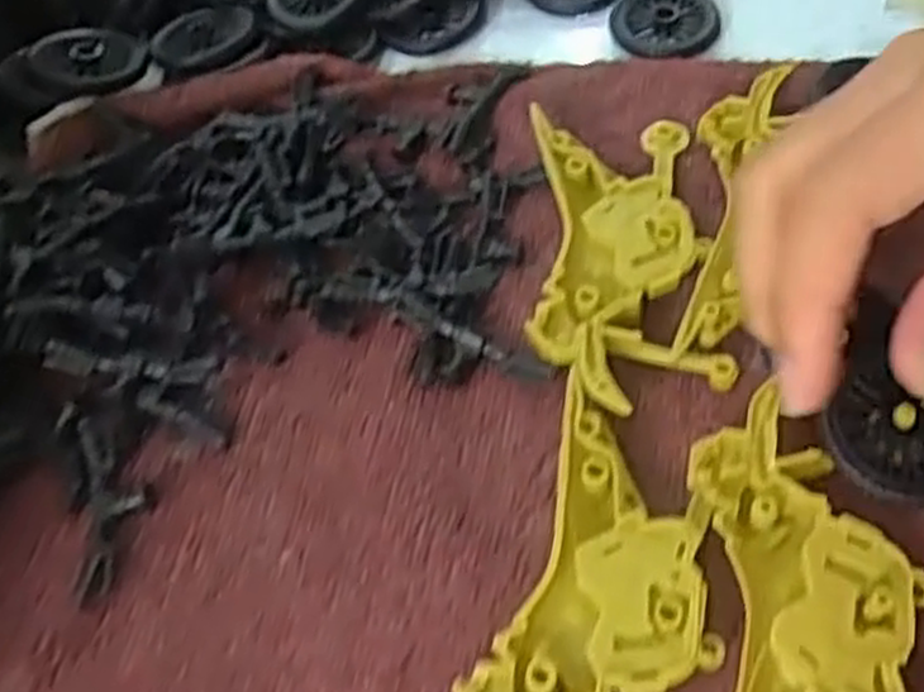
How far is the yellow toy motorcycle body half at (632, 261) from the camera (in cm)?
28.6
